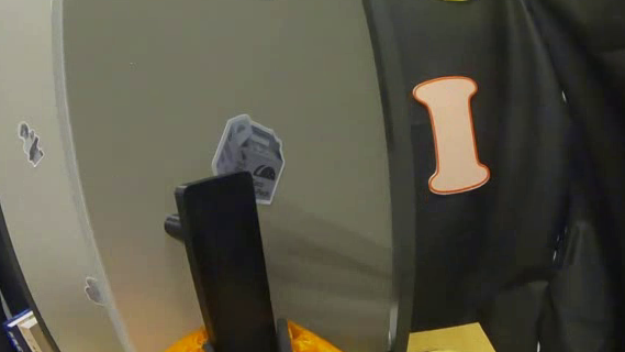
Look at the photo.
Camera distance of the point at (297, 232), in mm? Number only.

140

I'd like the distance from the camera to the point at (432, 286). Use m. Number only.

0.339

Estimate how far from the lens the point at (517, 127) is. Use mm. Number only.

287

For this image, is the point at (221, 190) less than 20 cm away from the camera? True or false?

true

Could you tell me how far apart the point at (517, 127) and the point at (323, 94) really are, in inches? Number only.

9.3

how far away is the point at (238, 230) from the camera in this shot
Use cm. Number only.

11.2

